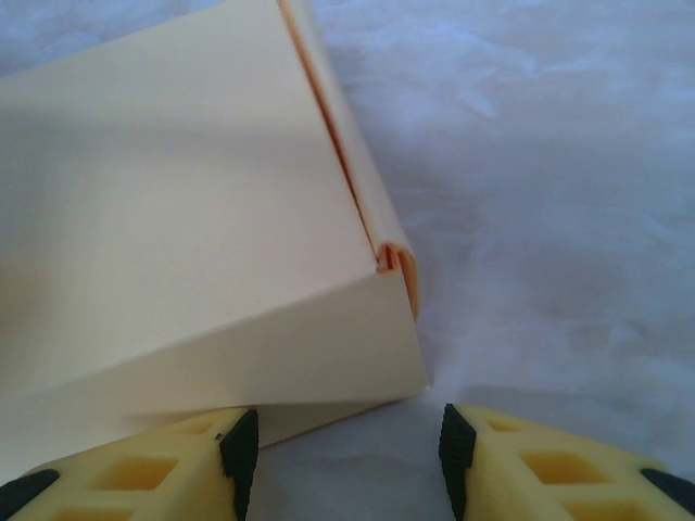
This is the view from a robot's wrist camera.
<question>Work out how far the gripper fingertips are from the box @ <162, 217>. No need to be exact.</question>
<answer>2 in</answer>
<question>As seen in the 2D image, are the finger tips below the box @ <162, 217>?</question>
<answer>yes</answer>
